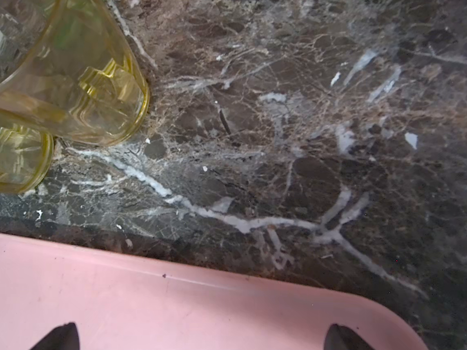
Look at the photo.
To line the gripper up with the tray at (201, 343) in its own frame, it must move 0.053 meters down.
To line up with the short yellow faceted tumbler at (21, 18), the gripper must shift left.
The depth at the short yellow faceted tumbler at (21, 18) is 0.155 meters.
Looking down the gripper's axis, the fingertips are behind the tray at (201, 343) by 0.037 meters.
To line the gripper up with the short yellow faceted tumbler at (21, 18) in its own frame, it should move 0.098 meters left and 0.096 meters up.
